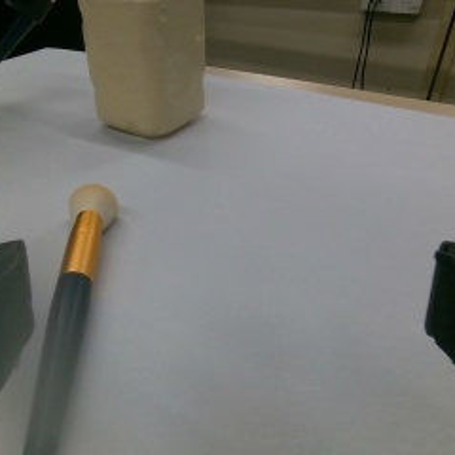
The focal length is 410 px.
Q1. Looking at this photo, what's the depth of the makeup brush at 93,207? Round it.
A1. It's roughly 23 centimeters from the lens.

